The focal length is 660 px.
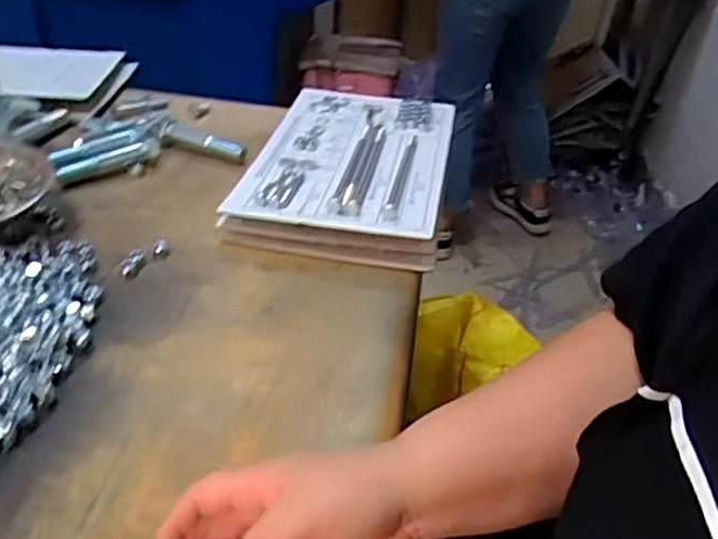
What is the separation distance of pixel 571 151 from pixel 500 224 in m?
0.36

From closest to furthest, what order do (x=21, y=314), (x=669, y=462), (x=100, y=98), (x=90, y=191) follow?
(x=669, y=462) → (x=21, y=314) → (x=90, y=191) → (x=100, y=98)

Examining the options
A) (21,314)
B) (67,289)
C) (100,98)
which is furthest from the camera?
(100,98)

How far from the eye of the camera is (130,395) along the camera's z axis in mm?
522

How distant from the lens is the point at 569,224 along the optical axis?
230.7cm

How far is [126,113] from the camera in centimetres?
98.4

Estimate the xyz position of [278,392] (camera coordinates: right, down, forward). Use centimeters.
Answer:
(-6.5, 9.9, 52.8)

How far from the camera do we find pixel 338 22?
2127 mm

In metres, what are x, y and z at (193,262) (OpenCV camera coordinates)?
(-0.171, -0.007, 0.680)

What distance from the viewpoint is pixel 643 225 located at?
7.194 feet

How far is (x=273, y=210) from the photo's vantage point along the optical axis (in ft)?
2.27

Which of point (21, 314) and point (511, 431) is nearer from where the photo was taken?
point (511, 431)

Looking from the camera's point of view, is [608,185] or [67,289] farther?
[608,185]

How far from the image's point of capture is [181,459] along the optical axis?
0.46 meters

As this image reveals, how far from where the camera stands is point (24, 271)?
608 millimetres

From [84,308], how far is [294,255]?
0.21 m

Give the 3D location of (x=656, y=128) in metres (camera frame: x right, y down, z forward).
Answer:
(1.008, -0.476, 2.277)

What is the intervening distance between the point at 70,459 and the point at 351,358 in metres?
0.23

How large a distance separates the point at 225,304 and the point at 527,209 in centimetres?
172.7

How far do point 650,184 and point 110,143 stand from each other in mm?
1887

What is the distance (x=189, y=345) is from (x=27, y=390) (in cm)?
13.1

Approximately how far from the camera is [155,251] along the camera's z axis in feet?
2.23

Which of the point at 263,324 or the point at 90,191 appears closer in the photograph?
the point at 263,324
